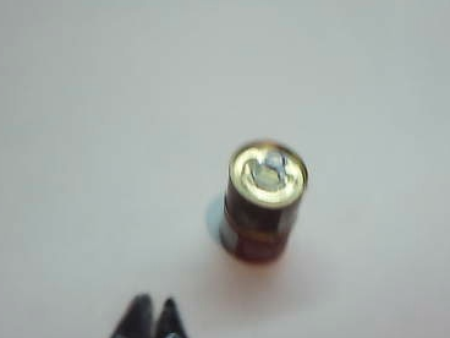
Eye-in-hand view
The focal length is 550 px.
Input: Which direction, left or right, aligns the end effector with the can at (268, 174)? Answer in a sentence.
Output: The answer is right.
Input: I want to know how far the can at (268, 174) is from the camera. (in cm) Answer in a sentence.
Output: It's 37.4 centimetres away.
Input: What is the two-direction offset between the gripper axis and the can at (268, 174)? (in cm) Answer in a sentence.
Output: Move 4.7 centimetres to the right and 14.8 centimetres down.
